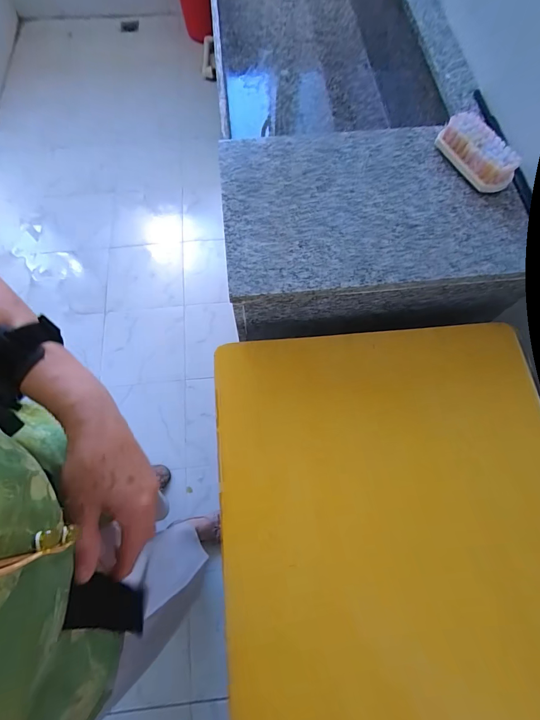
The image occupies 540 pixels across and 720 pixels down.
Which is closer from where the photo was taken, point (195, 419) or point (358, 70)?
point (358, 70)

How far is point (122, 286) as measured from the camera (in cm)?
139.1

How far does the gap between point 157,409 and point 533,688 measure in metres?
1.077

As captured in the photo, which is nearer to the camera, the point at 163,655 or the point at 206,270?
the point at 163,655

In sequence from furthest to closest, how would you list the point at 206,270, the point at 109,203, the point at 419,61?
the point at 109,203 → the point at 206,270 → the point at 419,61

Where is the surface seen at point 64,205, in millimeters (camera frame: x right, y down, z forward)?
(-941, -708, 1580)

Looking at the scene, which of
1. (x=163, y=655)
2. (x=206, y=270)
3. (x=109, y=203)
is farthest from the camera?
(x=109, y=203)

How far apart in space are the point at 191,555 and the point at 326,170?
798 mm

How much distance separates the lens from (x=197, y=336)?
131.7 centimetres

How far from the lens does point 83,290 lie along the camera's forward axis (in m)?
1.418

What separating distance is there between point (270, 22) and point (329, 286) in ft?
3.076

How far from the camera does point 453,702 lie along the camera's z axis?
0.348 metres

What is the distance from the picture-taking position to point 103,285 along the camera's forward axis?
4.628 ft

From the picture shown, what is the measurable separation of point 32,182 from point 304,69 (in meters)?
1.404

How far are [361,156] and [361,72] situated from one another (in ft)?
1.875

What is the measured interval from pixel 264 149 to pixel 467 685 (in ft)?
2.173

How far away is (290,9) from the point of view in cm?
91.3

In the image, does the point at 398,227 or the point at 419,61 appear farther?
the point at 419,61

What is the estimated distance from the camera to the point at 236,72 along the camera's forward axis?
0.880 m

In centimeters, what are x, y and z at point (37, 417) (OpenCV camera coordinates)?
(-24.9, 6.2, 36.8)

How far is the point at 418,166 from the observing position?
1.513 ft

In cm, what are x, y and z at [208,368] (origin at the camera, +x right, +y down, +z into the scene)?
(-22.2, 3.1, 125.6)

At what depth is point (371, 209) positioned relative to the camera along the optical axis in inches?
17.21
